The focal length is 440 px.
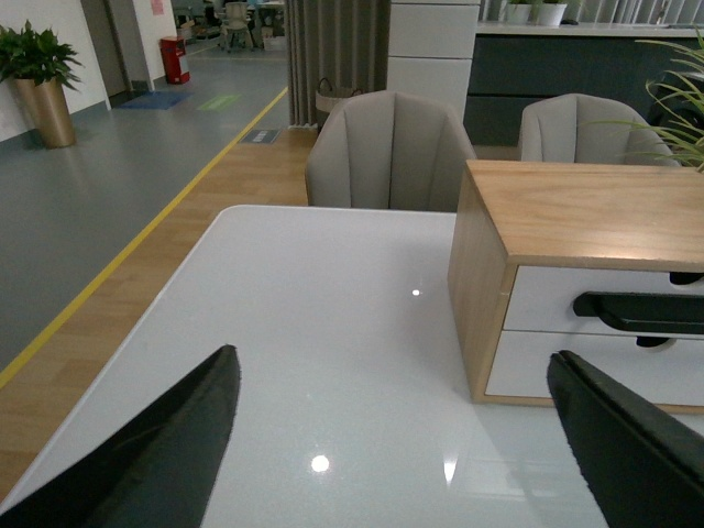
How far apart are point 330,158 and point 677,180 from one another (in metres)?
0.68

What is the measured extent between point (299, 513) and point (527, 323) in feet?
0.96

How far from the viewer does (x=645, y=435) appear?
0.07 m

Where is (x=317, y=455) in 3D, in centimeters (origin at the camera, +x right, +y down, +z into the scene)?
(-3.7, 20.1, 47.4)

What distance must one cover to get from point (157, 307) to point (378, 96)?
0.70 m

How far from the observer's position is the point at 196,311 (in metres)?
0.69

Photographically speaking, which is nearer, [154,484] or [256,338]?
[154,484]

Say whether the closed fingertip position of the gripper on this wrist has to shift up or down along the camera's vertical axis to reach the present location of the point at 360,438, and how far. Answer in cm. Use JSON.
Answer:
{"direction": "down", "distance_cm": 16.7}

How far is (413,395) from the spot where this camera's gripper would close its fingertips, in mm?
464

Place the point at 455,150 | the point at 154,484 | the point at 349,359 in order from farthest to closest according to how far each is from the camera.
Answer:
the point at 455,150
the point at 349,359
the point at 154,484

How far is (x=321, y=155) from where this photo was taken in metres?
1.03

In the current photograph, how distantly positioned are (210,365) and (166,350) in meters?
0.58

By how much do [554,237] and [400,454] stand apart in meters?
0.28

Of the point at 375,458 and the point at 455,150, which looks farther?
the point at 455,150

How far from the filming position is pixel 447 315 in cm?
67.9

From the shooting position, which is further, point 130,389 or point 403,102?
point 403,102

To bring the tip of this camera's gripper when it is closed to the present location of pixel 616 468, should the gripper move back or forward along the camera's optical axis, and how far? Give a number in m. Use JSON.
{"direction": "back", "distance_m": 0.021}

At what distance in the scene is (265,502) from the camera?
429 millimetres

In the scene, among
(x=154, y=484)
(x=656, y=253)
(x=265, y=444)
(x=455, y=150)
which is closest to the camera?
(x=154, y=484)

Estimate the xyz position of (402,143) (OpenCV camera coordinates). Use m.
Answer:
(0.124, -0.313, 1.084)

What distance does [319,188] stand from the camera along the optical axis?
3.477ft

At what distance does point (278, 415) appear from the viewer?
52.0 cm

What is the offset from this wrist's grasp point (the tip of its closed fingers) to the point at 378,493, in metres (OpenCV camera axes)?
(0.019, 0.203, 0.337)

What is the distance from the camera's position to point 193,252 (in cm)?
84.3

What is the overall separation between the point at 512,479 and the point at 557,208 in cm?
29.9

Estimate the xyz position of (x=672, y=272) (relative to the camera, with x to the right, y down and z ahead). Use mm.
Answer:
(315, 2, 427)

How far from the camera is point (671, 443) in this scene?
0.226 ft
